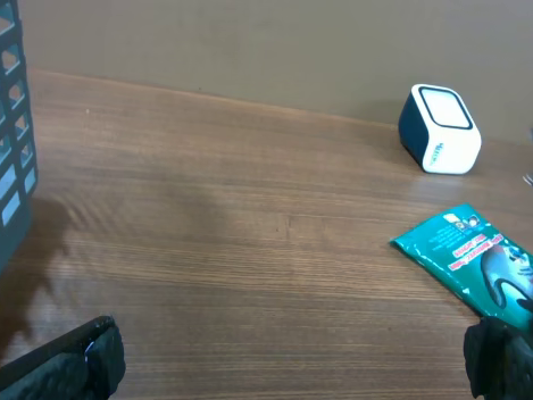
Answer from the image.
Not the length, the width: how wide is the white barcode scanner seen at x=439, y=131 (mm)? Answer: 111 millimetres
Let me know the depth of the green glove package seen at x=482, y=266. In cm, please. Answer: 36.6 centimetres
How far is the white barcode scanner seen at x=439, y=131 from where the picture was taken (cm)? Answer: 50.5 centimetres
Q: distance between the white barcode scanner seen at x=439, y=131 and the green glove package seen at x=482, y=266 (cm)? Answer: 21.4 centimetres
